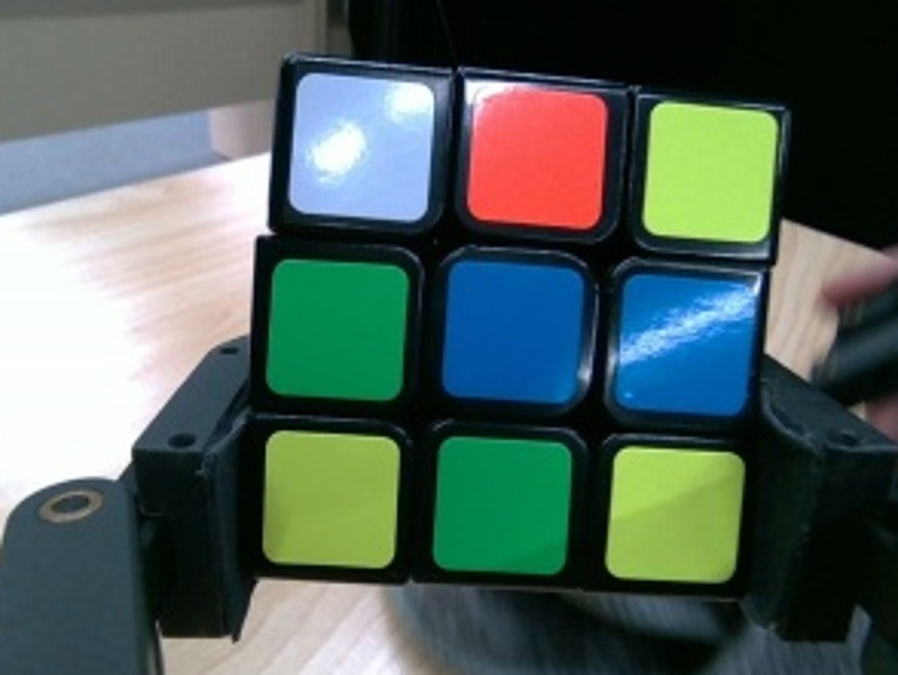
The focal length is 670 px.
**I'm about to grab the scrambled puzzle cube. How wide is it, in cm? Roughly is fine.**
6 centimetres

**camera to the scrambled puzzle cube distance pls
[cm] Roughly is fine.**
8 centimetres

